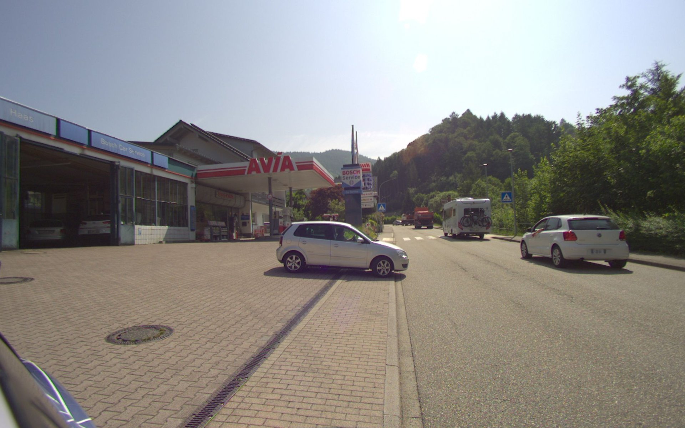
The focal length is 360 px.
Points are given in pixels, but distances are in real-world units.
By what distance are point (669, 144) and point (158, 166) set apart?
22476 mm

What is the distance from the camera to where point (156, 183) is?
19.5 meters

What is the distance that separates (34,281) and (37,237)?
13.2 metres

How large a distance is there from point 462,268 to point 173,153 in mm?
20088

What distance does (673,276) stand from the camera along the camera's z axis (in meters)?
7.90

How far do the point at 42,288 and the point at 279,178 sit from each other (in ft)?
60.4

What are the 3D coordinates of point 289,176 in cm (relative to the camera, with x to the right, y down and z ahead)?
(-322, -236, 2398)

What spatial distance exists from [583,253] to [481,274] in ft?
7.84

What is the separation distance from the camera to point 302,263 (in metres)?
9.87

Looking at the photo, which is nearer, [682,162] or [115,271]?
[115,271]

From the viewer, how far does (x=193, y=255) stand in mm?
12706

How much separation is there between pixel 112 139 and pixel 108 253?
6199 millimetres

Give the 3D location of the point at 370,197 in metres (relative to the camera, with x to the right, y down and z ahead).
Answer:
(2.88, -1.31, 31.06)

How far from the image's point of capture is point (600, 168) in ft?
57.7

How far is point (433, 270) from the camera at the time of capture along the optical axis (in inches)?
422

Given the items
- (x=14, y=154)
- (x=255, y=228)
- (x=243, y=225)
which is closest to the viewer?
(x=14, y=154)

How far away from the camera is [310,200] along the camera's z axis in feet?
186

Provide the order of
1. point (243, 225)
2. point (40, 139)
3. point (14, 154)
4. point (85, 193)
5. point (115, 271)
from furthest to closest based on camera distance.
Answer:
point (243, 225)
point (85, 193)
point (40, 139)
point (14, 154)
point (115, 271)

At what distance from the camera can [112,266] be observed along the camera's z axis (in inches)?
375

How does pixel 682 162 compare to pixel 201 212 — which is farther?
pixel 201 212

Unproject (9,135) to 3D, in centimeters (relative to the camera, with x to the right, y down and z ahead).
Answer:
(-1102, -253, 1197)

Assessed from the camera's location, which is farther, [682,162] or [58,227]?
[58,227]

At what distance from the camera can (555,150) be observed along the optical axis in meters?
21.6
